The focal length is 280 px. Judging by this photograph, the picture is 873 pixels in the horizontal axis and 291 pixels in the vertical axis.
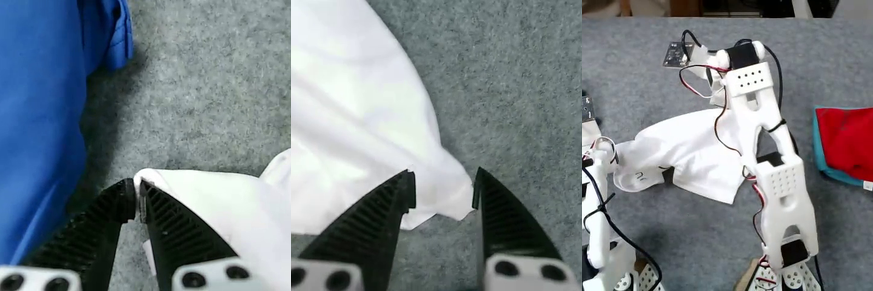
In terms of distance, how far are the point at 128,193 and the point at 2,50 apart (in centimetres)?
7.2

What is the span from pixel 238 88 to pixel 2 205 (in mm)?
123

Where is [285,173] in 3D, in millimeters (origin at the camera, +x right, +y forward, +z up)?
(66, 130, -13)

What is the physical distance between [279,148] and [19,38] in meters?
0.13

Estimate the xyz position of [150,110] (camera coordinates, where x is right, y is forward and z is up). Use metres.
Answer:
(0.003, 0.146, 0.019)

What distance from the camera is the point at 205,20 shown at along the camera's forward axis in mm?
150

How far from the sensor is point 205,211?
0.419ft

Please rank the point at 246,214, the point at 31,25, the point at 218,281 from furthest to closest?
the point at 246,214, the point at 31,25, the point at 218,281

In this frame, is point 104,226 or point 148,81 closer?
point 104,226

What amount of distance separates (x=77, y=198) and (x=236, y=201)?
0.08 meters

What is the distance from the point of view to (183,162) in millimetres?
143

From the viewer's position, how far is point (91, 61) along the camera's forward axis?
0.428ft

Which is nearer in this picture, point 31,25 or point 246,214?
point 31,25

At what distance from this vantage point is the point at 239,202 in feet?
0.42

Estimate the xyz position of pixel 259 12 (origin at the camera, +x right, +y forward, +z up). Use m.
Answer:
(0.062, 0.149, 0.072)

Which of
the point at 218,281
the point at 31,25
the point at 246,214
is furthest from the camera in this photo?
the point at 246,214

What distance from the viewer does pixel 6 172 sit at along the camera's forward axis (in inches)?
4.17

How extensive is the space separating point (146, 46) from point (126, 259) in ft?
0.37

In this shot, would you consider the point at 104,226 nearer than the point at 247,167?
Yes

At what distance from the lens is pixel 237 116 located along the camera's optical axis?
0.14 m

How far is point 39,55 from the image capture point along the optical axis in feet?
0.33

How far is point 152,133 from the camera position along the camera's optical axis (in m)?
0.14

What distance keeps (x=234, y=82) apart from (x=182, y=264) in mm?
101
